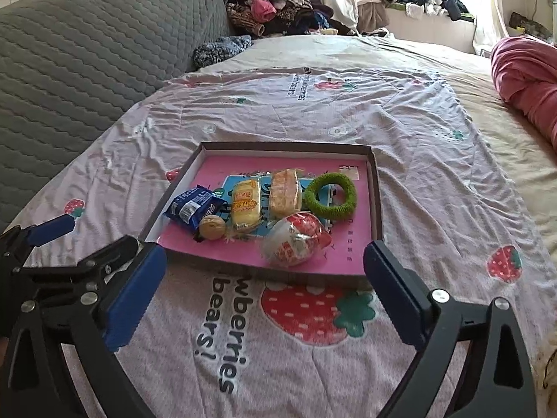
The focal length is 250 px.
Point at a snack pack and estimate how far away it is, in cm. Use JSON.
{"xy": [197, 203], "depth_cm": 34.4}
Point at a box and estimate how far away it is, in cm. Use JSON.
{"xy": [215, 161], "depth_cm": 45.2}
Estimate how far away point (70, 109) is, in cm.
58.3
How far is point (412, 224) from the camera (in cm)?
28.8
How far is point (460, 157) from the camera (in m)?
0.361
